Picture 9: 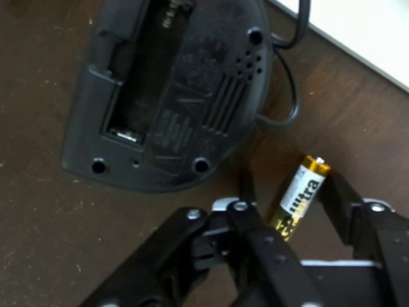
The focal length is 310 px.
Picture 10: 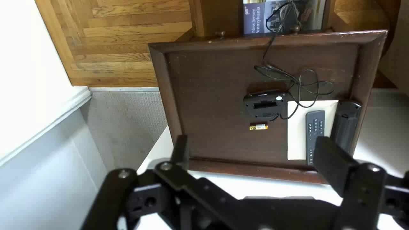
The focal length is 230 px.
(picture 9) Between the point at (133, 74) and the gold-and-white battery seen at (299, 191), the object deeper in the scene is the gold-and-white battery seen at (299, 191).
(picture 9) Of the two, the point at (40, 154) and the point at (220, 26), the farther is the point at (40, 154).
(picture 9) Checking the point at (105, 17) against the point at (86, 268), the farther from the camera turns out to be the point at (86, 268).
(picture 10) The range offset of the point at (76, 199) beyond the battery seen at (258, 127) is 44 in.
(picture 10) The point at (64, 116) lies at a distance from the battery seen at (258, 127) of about 53 in.
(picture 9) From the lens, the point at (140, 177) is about 5 in away.
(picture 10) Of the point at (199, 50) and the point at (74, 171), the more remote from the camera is the point at (74, 171).
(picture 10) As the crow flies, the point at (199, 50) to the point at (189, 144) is 12 in.
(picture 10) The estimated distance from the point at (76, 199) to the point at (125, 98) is 34 in.
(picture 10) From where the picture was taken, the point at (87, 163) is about 73 in away.
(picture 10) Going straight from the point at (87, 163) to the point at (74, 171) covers 5 in.
